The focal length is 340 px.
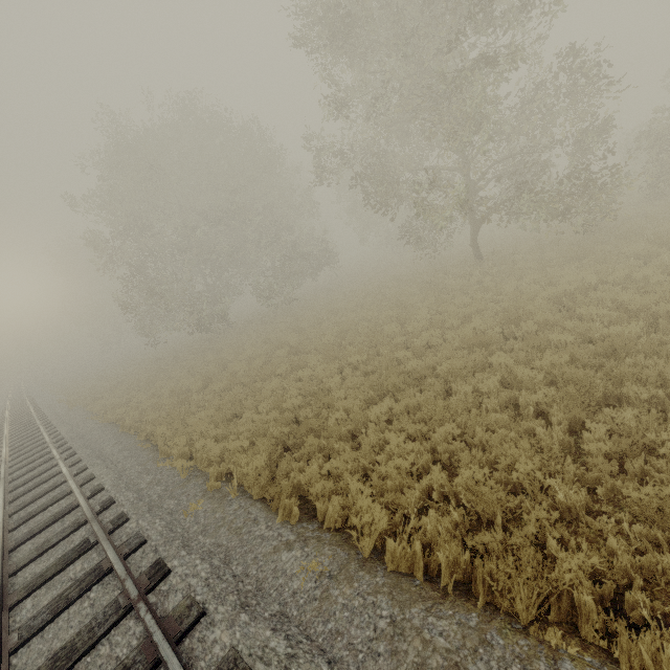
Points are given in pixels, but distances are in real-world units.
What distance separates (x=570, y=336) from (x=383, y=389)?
4631 mm

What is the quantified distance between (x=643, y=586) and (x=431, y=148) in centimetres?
2398

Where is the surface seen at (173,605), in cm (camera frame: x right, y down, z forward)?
(-218, 365, 452)

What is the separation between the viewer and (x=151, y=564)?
5.30m

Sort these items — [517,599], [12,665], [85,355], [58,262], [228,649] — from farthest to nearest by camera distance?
[85,355]
[58,262]
[12,665]
[228,649]
[517,599]

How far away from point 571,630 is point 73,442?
54.6 ft

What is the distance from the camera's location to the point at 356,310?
19422mm

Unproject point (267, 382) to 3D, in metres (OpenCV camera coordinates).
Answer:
(-2.58, 1.82, 12.81)

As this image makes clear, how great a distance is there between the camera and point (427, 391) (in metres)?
8.29

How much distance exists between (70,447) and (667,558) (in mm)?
16717

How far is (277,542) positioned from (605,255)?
13.7 metres

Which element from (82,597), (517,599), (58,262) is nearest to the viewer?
(517,599)

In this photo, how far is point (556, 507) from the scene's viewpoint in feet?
14.4

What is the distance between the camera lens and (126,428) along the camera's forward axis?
13570 mm

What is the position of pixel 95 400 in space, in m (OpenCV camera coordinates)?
(-15.22, 4.16, 21.31)

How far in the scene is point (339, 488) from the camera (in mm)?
5922

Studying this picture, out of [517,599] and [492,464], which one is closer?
[517,599]

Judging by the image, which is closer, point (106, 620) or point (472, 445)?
point (106, 620)

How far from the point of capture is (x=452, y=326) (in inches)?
462

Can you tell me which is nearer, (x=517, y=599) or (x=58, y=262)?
(x=517, y=599)

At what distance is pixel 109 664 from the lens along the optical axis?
4.05m

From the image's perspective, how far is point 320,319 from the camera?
19.5 m
